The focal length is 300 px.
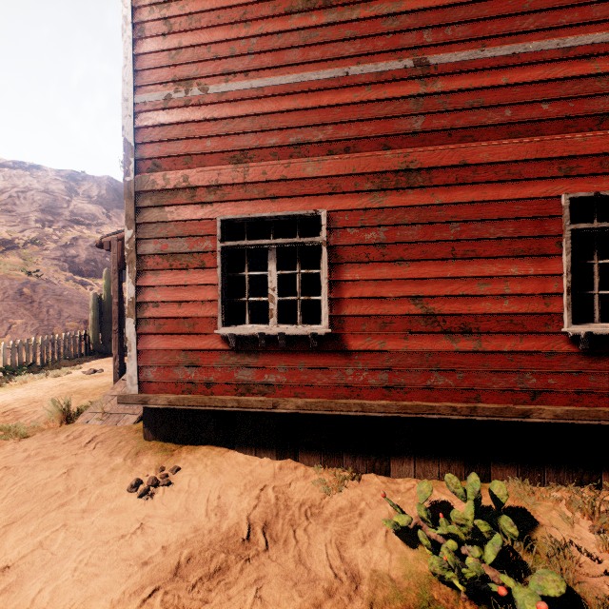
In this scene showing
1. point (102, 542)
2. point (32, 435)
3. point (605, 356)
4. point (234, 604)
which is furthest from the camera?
point (32, 435)

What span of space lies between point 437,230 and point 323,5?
3114mm

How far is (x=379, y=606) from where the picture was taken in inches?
84.1

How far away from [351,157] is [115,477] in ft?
15.3

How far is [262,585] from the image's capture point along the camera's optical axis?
2.33 m

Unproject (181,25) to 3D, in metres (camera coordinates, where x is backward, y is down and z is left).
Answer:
(-4.03, -3.70, 1.63)

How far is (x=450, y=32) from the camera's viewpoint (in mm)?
3523

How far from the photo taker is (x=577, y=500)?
9.94 ft

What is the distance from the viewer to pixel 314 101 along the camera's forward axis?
3.76m

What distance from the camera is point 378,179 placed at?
3652 mm

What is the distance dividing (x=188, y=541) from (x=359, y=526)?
159cm

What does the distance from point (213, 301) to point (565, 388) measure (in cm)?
421

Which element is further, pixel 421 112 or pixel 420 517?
pixel 421 112

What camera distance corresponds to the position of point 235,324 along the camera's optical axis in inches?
162

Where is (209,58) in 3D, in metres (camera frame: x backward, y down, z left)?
(-3.96, -3.20, 1.23)

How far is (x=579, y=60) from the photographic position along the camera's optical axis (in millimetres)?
3326

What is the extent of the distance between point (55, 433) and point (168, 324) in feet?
8.48

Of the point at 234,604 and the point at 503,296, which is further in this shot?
the point at 503,296

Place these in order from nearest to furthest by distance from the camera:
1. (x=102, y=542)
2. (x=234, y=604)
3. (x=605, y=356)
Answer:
(x=234, y=604), (x=102, y=542), (x=605, y=356)

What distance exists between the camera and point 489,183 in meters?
3.47

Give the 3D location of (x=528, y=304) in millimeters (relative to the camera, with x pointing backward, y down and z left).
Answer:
(-3402, -5, -2504)

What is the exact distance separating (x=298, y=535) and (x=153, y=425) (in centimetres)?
252

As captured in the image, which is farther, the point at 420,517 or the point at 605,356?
the point at 605,356
